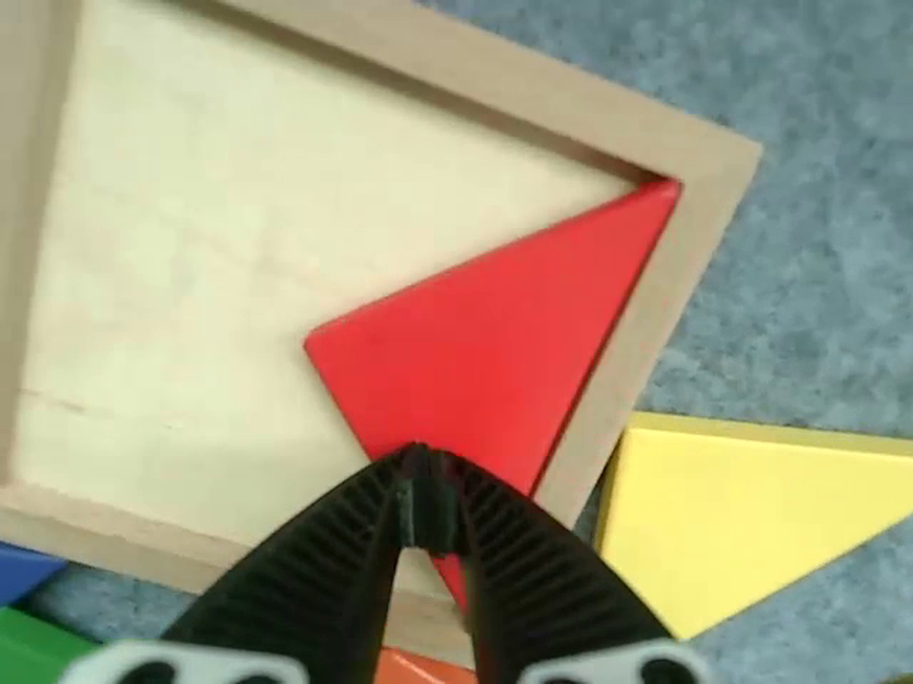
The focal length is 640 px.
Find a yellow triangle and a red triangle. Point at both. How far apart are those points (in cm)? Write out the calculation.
Yellow triangle: at (742, 499), depth ≈ 12.5 cm
Red triangle: at (494, 348), depth ≈ 11.6 cm
Offset in the image plane ≈ 5.6 cm
Depth offset = 12.5 - 11.6 = 0.9 cm
Total distance = √(offset in the image plane² + depth offset²) = √(5.6² + 0.9²) = 5.7 cm
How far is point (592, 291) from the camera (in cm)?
11.1
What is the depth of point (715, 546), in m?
0.130
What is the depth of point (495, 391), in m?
0.119
